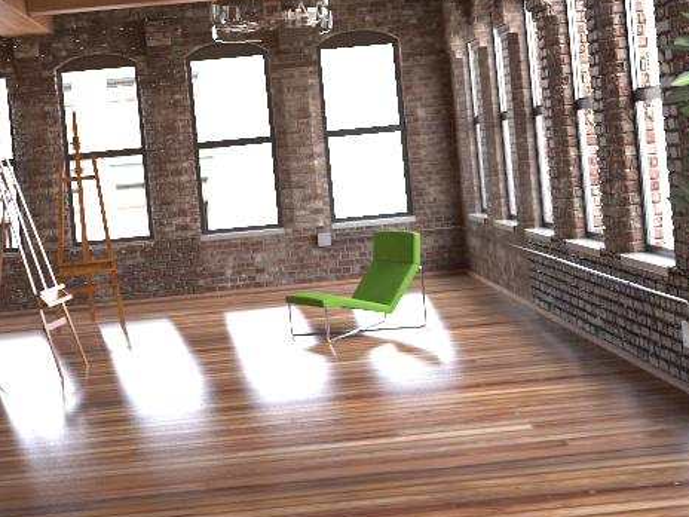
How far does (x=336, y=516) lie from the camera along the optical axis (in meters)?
5.60

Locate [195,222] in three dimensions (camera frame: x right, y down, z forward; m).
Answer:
(-1.69, -0.41, 14.84)

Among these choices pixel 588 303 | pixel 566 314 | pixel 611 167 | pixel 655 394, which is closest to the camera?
pixel 655 394

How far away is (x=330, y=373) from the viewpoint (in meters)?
9.09

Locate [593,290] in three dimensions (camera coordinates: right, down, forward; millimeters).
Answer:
(1755, 219, 9438)

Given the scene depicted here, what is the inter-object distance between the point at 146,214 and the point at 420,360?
6.34 metres

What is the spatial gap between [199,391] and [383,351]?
1642 millimetres

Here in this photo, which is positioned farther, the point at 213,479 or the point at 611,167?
the point at 611,167

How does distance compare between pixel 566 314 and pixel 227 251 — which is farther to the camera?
pixel 227 251

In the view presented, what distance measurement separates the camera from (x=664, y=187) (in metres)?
8.13

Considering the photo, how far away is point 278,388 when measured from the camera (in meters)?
8.69

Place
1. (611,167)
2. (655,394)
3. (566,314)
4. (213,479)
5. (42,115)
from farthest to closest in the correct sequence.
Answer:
(42,115)
(566,314)
(611,167)
(655,394)
(213,479)

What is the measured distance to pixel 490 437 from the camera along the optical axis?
6807 millimetres

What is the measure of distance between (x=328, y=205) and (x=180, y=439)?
7778 mm

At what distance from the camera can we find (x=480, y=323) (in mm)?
10908

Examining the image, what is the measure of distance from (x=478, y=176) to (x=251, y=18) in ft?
21.8

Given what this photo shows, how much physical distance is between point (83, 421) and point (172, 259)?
22.1ft

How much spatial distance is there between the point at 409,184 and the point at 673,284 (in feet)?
25.0

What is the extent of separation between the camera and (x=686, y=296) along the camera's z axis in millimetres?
7397

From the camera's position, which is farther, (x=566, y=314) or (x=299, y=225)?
(x=299, y=225)

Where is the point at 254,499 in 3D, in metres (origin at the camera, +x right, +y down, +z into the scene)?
(-0.40, 1.08, 5.96)

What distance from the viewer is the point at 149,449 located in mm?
7177

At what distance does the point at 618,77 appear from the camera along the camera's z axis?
8514 millimetres
